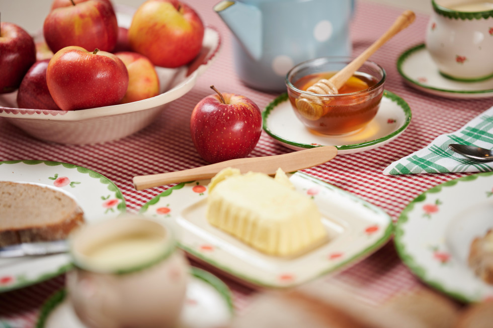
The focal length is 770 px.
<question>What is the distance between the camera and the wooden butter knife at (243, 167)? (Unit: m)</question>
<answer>~0.734m.</answer>
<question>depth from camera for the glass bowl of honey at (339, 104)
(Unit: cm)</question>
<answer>~77.5cm.</answer>
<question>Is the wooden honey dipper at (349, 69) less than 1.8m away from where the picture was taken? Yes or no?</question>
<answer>Yes.</answer>
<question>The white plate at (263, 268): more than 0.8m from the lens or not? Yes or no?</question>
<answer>No.</answer>
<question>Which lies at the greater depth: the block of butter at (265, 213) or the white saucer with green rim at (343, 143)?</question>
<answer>The white saucer with green rim.</answer>
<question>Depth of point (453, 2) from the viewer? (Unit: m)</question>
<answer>~0.882m.</answer>
